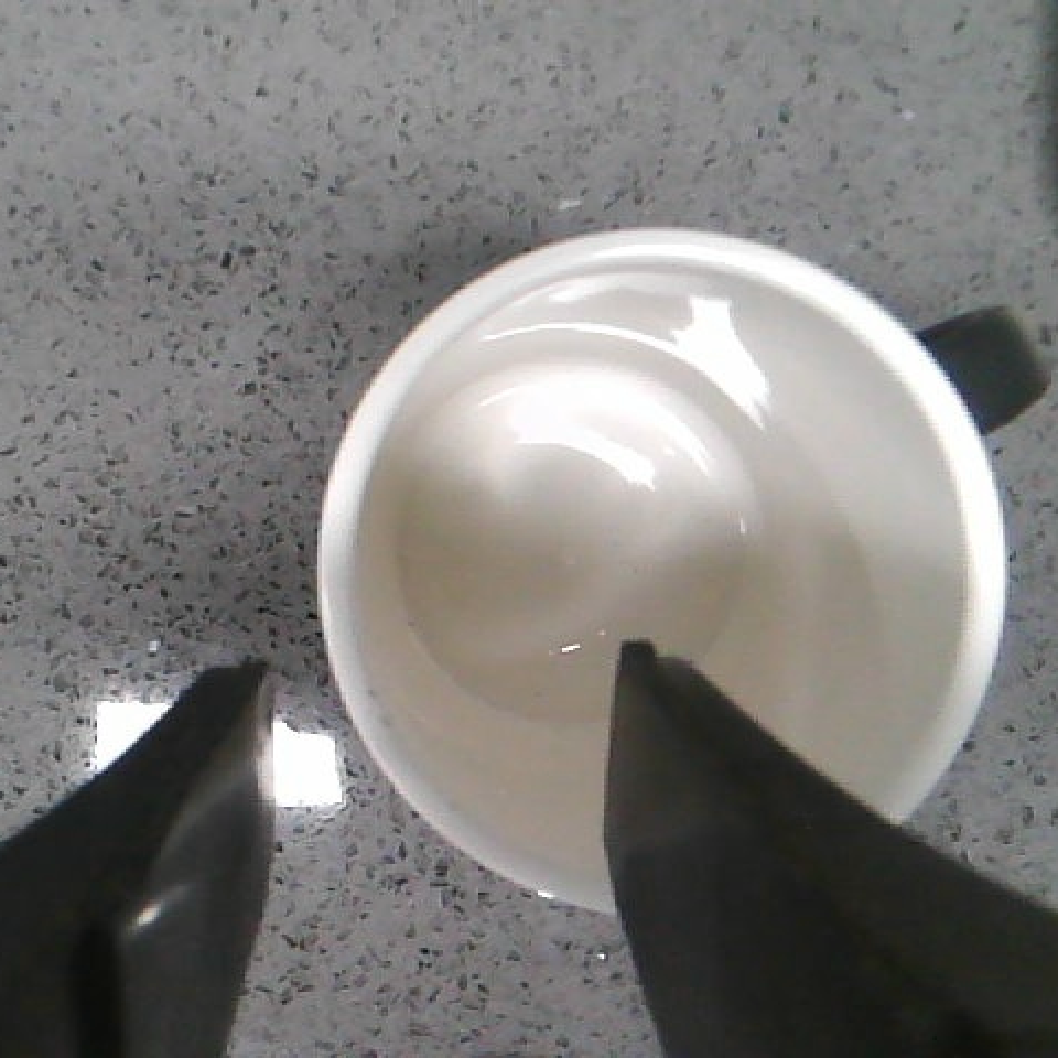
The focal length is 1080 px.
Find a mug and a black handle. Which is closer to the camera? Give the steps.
Mug: pixel (660, 435), depth: about 23.3 cm
Black handle: pixel (984, 351), depth: about 17.9 cm
Comparison: 17.9 < 23.3
Answer: black handle
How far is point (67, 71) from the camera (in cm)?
23.6
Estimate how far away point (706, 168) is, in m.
0.242
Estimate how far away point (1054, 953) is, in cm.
6.6
